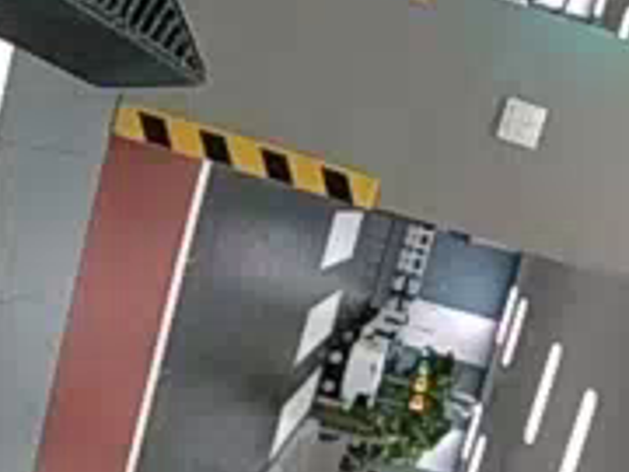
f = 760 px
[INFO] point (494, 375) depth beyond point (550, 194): 5.10 metres
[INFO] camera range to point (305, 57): 2.28 metres
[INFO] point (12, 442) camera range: 2.25 metres
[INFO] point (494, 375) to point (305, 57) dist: 5.61 metres
